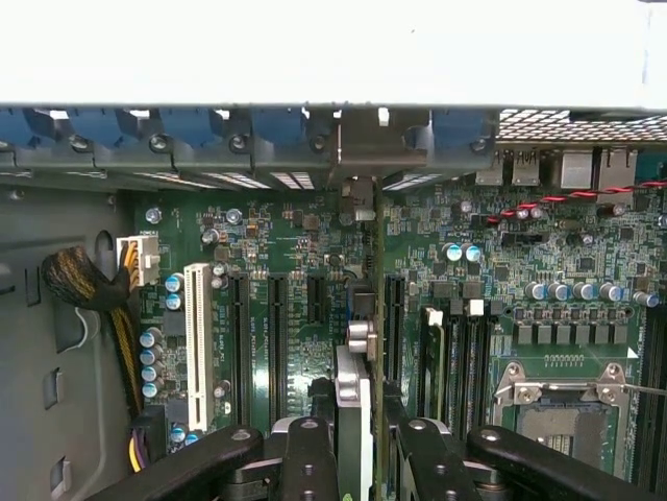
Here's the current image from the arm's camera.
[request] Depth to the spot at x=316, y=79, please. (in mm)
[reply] About 63 mm
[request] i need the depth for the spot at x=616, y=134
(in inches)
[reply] About 6 in
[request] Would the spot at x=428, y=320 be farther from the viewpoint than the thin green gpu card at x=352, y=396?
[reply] Yes
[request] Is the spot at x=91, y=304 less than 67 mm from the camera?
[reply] No
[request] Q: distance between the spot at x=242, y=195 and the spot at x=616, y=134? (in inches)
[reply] About 7 in
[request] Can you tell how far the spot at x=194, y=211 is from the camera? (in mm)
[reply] About 213 mm
